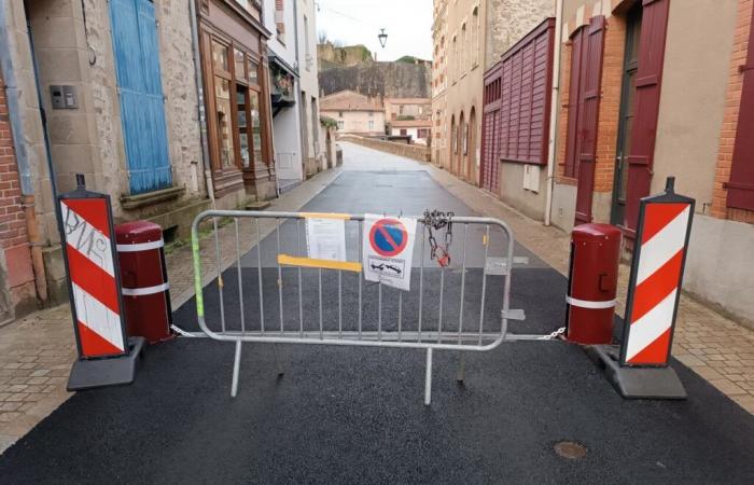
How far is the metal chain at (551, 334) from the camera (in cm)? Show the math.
Edge pixels: (540, 339), (565, 328)
Real size ≈ 21.8 cm
Apparent size = √((565 − 540)² + (339 − 328)²) = 27 px
Focal length ≈ 500 px
Depth = focal length × real size ÷ apparent size = 500 × 21.8 ÷ 27 = 403.7 cm
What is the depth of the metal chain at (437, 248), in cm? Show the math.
Edge pixels: (443, 211), (440, 266)
Real size ≈ 38.1 cm
Apparent size = √((443 − 440)² + (266 − 211)²) = 55 px
Depth = focal length × real size ÷ apparent size = 500 × 38.1 ÷ 55 = 346.4 cm
